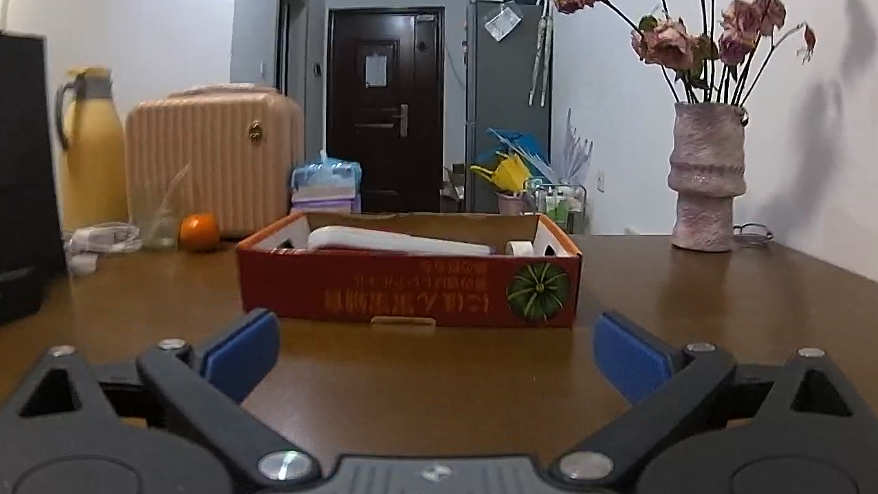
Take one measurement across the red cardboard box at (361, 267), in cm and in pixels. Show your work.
Actual span ~ 32.6 cm
Endpoints: (237, 265), (582, 273)
Span in the image = sqrt((582 - 237)**2 + (273 - 265)**2) = 345 px
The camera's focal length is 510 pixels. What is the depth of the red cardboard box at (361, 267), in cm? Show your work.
Distance = focal length * actual span / span in the image = 510 * 32.6 / 345 = 48.2 cm
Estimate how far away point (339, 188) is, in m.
0.79
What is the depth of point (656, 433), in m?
0.06
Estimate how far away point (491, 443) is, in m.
0.28
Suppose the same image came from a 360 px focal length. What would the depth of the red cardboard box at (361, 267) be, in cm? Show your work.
Distance = focal length * actual span / span in the image = 360 * 32.6 / 345 = 34.0 cm
